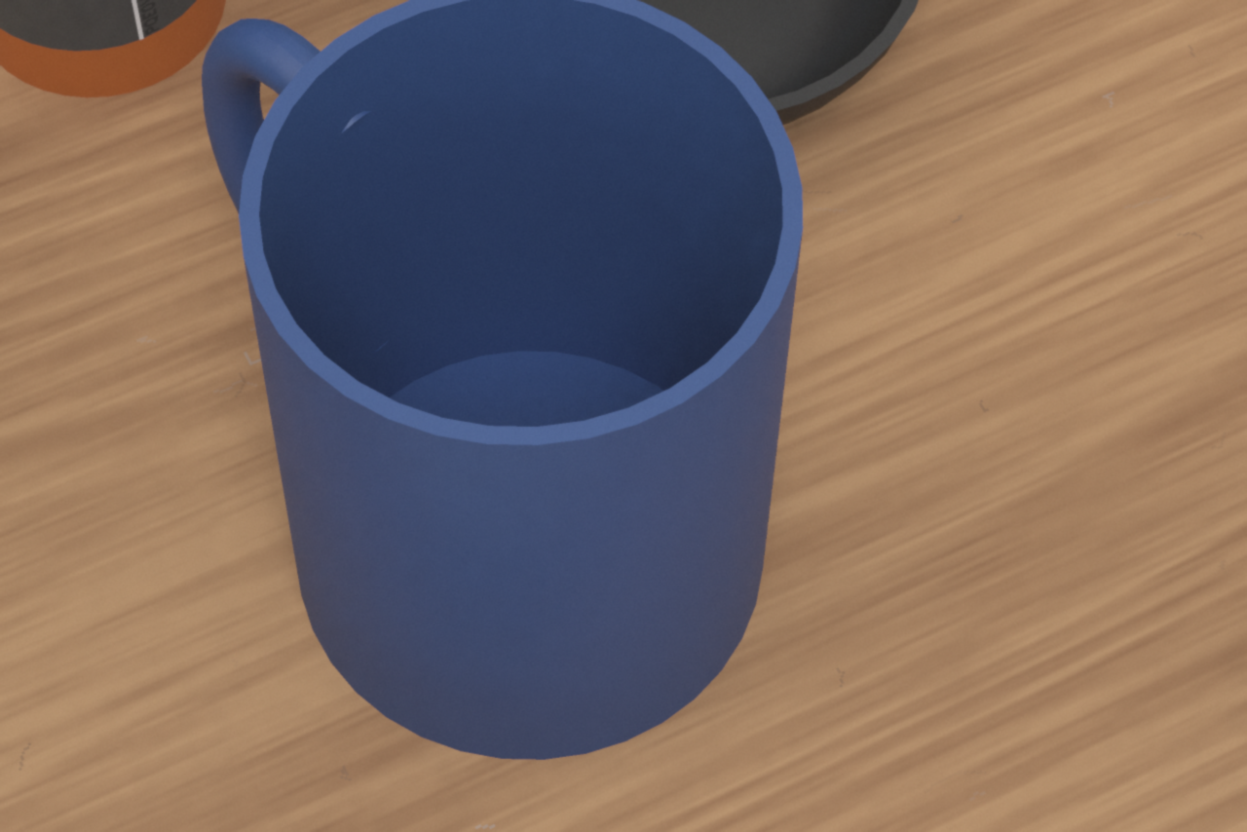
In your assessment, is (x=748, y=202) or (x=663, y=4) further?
(x=663, y=4)

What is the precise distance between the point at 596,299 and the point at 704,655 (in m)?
0.07

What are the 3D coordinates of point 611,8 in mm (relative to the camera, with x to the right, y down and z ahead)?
(-2, -63, 462)

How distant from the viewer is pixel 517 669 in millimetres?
484

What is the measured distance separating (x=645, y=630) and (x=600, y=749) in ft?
0.13

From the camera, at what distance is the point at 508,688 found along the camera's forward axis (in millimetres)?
490

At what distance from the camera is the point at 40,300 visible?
56.1cm

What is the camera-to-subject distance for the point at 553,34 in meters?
0.47

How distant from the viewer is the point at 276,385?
45.1 cm

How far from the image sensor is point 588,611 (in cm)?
46.9

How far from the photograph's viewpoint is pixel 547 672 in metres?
0.48

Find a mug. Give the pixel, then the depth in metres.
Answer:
(516, 297), 0.537 metres

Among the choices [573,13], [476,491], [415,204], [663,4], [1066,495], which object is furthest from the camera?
[663,4]

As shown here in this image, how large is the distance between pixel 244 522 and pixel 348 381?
117 millimetres

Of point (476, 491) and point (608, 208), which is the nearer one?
point (476, 491)

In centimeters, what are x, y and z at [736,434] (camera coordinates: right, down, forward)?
(1.7, 0.3, 45.0)

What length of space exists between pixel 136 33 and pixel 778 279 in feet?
0.61

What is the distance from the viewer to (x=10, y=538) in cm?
53.5
